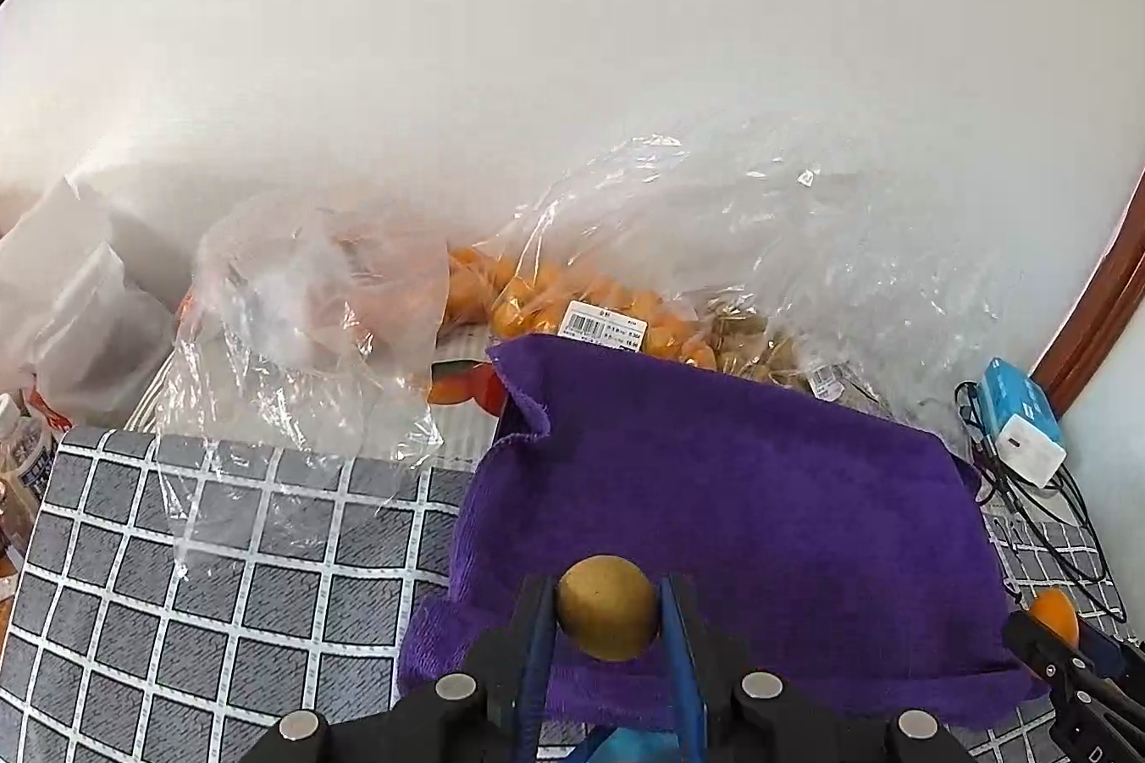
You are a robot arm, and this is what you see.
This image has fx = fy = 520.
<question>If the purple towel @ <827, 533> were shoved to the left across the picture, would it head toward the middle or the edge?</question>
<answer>The middle</answer>
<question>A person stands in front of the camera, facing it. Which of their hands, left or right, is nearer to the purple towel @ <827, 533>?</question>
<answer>Left</answer>
